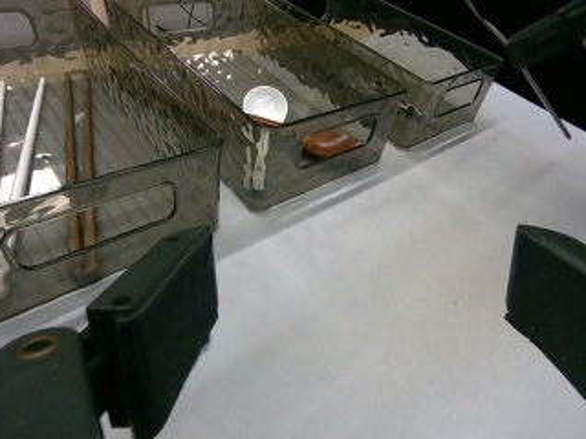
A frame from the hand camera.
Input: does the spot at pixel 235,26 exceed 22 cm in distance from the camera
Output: yep
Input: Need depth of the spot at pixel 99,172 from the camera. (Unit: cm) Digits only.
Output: 31.5
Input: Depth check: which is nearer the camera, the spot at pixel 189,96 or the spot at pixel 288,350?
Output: spot at pixel 288,350
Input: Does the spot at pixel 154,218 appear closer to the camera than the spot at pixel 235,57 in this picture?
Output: yep
